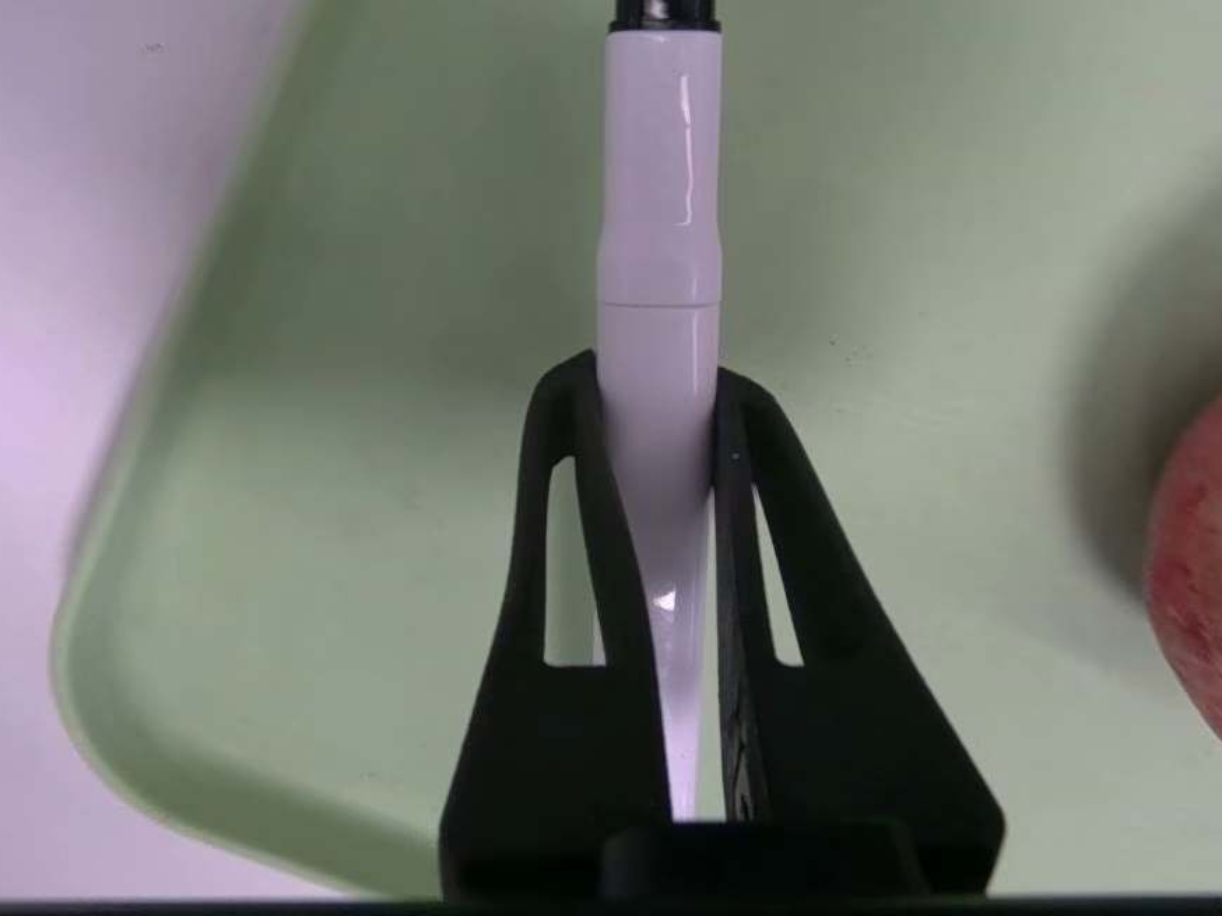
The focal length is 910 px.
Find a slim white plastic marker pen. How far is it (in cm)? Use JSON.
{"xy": [660, 179], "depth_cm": 11.0}
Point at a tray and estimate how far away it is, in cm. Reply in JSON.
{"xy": [1102, 137], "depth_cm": 13.8}
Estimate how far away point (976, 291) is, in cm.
14.5
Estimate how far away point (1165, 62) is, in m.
0.135
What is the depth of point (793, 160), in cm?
13.8
